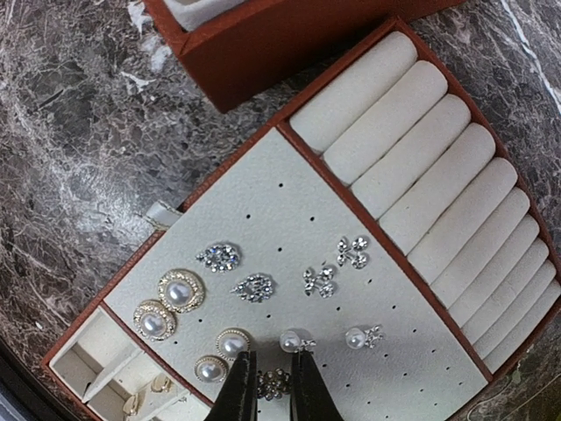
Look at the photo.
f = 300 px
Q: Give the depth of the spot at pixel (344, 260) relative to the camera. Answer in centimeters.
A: 9.1
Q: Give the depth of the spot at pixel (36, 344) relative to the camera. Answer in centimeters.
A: 12.4
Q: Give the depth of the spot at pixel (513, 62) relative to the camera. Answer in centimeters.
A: 10.8
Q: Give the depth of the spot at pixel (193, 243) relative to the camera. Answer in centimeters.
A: 9.2
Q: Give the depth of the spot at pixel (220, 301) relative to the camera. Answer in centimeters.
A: 9.3
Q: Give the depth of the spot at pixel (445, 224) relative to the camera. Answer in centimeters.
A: 8.8
